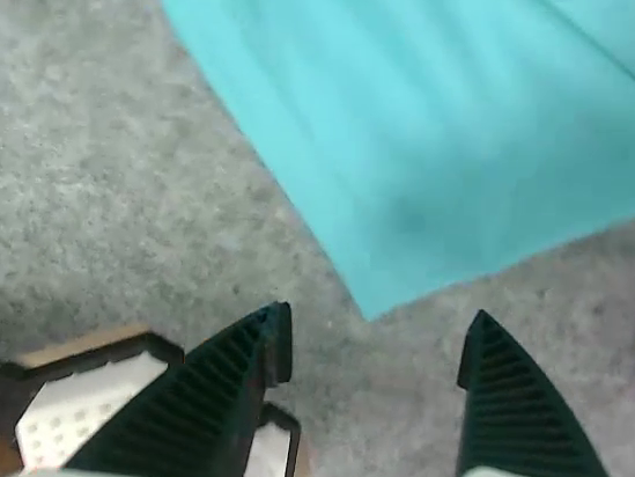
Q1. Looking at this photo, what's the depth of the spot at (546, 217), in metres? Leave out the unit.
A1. 0.159

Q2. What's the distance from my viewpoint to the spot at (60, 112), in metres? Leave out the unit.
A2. 0.148

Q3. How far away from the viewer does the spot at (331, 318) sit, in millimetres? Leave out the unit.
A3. 181

